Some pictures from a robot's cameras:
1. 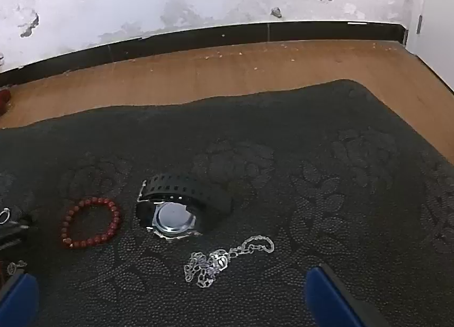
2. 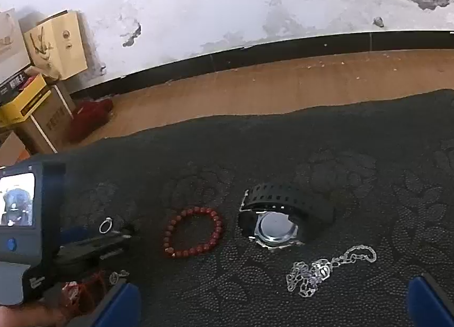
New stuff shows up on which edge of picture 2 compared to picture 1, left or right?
Left.
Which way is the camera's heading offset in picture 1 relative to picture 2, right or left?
Right.
